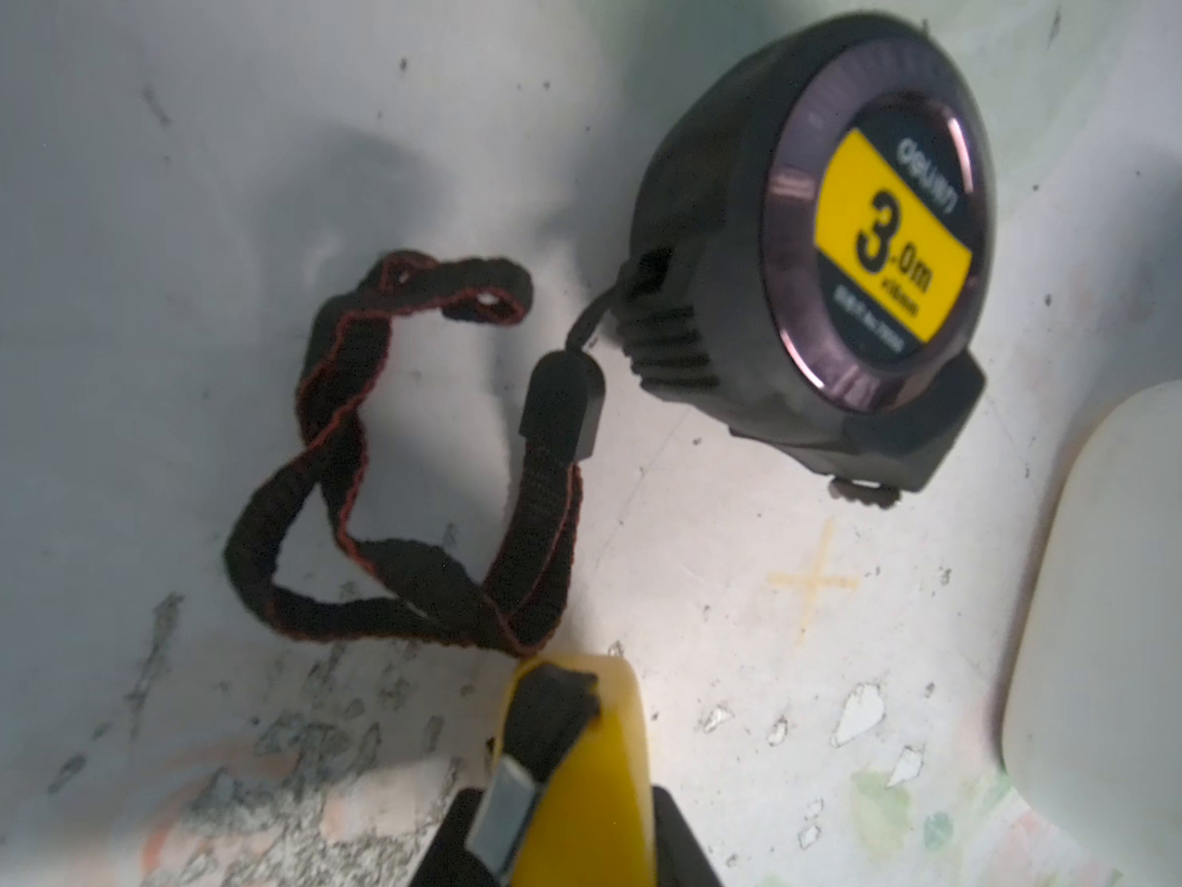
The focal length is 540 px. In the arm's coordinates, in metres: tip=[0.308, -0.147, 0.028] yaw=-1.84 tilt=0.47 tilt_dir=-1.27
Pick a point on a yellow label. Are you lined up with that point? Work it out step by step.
Yellow label: pixel (879, 232)
Going straight down, the gripper lands at: (526, 733)
Gap right in the image: about 0.040 m
Gap up in the image: about 0.086 m
Image right, in the arm's axes = (cos(yaw), sin(yaw)) = (cos(-1.84), sin(-1.84)) = (-0.266, -0.964)
Image up, in the arm's axes = (-sin(yaw), cos(yaw)) = (0.964, -0.266)
Move = gap right * image right + gap up * image up = 0.040 * (-0.266, -0.964) + 0.086 * (0.964, -0.266) = (0.072, -0.061) m
New position = tip + move = (0.308, -0.147) + (0.072, -0.061) = (0.380, -0.208) m
Distance to move = sqrt(0.072^2 + (-0.061)^2) = 0.094 m
Lined up (within 0.02 m)? 0.094 >= 0.02, so no
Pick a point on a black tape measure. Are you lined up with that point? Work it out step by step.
Black tape measure: pixel (794, 299)
Going straight down, the gripper lands at: (526, 733)
Gap right in the image: about 0.026 m
Gap up in the image: about 0.077 m
Image right, in the arm's axes = (cos(yaw), sin(yaw)) = (cos(-1.84), sin(-1.84)) = (-0.266, -0.964)
Image up, in the arm's axes = (-sin(yaw), cos(yaw)) = (0.964, -0.266)
Move = gap right * image right + gap up * image up = 0.026 * (-0.266, -0.964) + 0.077 * (0.964, -0.266) = (0.067, -0.046) m
New position = tip + move = (0.308, -0.147) + (0.067, -0.046) = (0.375, -0.193) m
Distance to move = sqrt(0.067^2 + (-0.046)^2) = 0.081 m
Lined up (within 0.02 m)? 0.081 >= 0.02, so no
